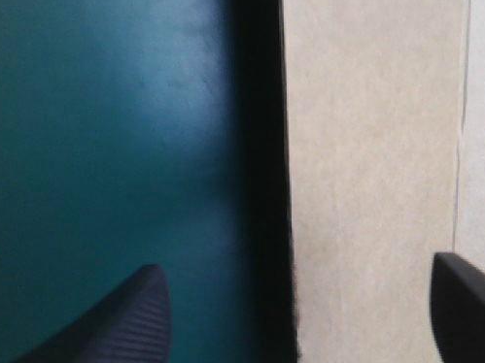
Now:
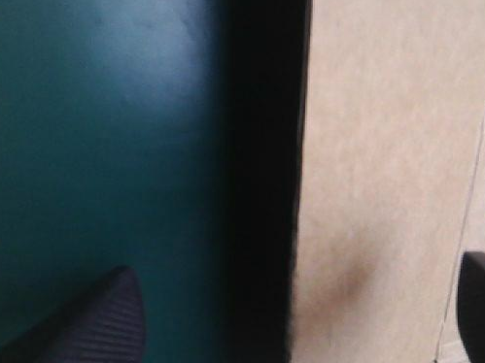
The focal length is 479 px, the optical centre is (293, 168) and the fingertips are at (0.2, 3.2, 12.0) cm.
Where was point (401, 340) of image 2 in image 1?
[403, 339]
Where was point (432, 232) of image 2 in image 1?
[418, 243]
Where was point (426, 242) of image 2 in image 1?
[413, 251]
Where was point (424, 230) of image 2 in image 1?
[409, 240]
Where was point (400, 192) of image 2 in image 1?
[381, 206]
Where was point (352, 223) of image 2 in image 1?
[338, 229]
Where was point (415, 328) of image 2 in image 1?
[416, 331]
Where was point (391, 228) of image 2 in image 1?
[376, 236]
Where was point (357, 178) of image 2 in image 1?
[338, 192]
